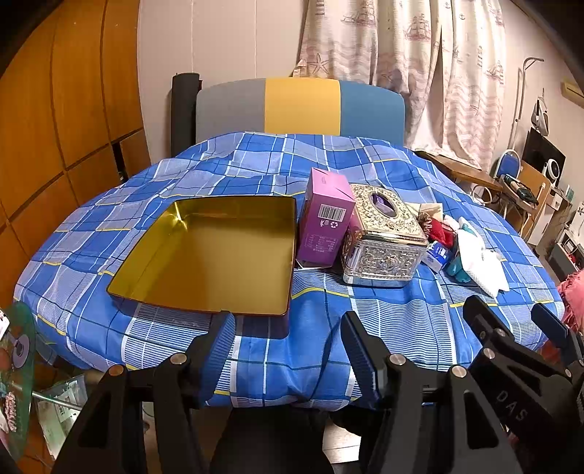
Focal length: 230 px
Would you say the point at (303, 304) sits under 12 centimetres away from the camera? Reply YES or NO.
NO.

